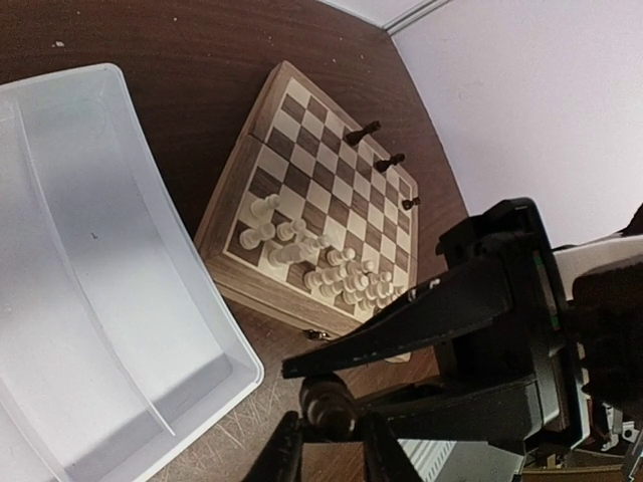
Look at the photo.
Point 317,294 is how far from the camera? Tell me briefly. Point 317,294 sits about 31.9 centimeters away.
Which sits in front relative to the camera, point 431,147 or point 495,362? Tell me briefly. The closer one is point 495,362.
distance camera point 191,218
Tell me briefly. Approximately 26.7 centimeters.
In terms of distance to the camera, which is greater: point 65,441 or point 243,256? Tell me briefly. Farther: point 243,256
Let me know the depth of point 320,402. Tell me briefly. Maybe 8.9 centimeters.
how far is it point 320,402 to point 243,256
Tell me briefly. My estimate is 19.5 centimeters.
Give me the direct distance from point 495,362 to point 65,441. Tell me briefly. Just about 25.2 centimeters.
